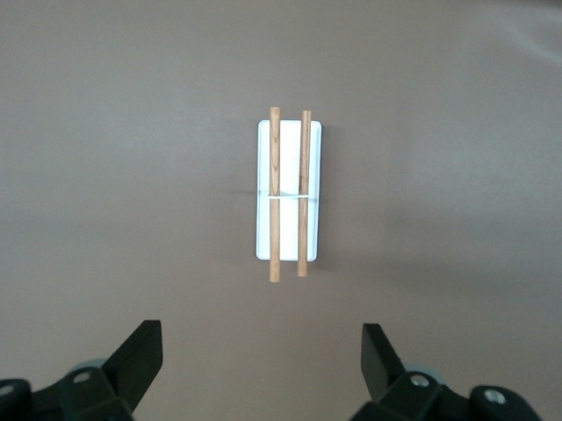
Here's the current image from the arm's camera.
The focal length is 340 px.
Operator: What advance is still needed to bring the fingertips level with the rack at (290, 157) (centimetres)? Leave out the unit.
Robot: 43.2
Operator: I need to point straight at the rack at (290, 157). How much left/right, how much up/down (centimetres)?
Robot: 2.1 to the right and 12.2 up
